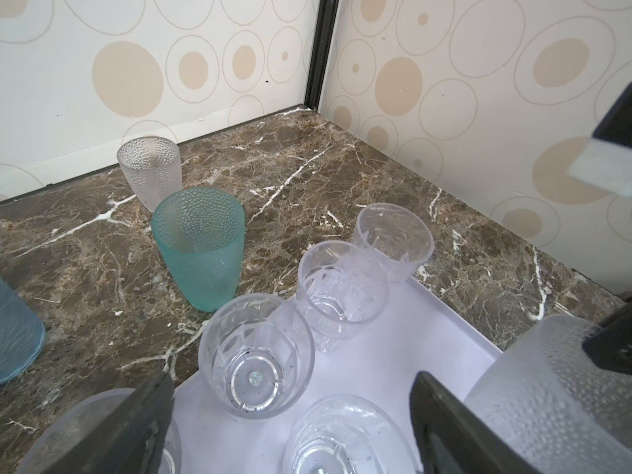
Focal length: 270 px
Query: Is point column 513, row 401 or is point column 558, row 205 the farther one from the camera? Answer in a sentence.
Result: Of point column 513, row 401 and point column 558, row 205, the one farther from the camera is point column 558, row 205.
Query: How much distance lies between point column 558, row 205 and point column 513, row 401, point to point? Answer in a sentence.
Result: The real-world distance between point column 558, row 205 and point column 513, row 401 is approximately 47.6 cm.
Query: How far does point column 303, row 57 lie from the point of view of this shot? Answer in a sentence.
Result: The range from the camera to point column 303, row 57 is 64.0 cm.
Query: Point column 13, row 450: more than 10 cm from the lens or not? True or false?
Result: True
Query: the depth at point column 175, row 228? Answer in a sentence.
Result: Point column 175, row 228 lies at roughly 24.1 cm from the camera.
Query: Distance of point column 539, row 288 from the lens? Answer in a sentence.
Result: Point column 539, row 288 is at a depth of 42.1 cm.
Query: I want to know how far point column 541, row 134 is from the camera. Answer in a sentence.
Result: Point column 541, row 134 appears at a camera distance of 47.9 cm.
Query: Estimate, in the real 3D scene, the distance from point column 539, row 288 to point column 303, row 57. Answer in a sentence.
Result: The vector from point column 539, row 288 to point column 303, row 57 has a length of 63.1 cm.
